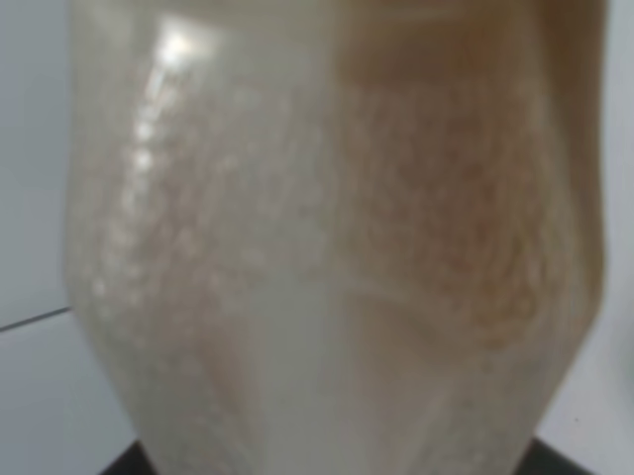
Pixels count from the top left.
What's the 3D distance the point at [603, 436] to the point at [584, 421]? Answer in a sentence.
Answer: The point at [584, 421] lies at a distance from the point at [603, 436] of about 1.2 centimeters.
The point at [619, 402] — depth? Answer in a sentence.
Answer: From where the picture was taken, the point at [619, 402] is about 23.8 centimeters away.
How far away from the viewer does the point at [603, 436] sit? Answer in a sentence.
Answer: The distance from the camera to the point at [603, 436] comes out to 25.9 centimeters.
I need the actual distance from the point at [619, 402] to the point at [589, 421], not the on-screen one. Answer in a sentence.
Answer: The point at [619, 402] and the point at [589, 421] are 3.2 centimeters apart.
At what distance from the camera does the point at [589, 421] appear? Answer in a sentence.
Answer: The point at [589, 421] sits 26.6 centimeters from the camera.
